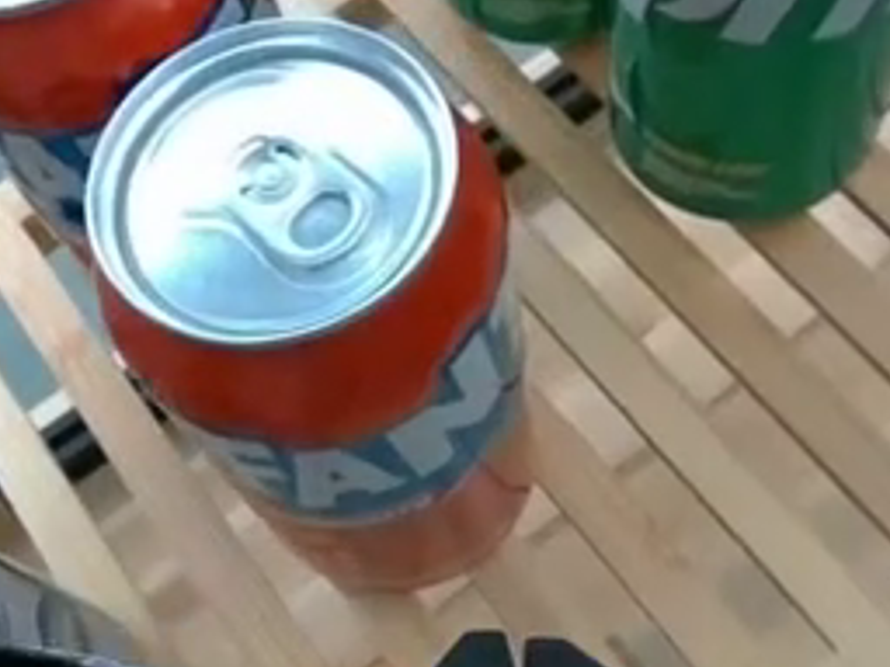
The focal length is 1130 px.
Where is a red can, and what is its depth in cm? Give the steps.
Position in the image: (300, 213)
Endpoints: (111, 333), (508, 283)
Apparent size = √((508 − 111)² + (333 − 283)²) = 400 px
Actual size ≈ 5.8 cm
Distance from the camera = focal length × actual size ÷ apparent size = 1130 × 5.8 ÷ 400 = 16.4 cm
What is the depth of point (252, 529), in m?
0.276
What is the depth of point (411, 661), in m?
0.255
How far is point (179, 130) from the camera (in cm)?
16.4
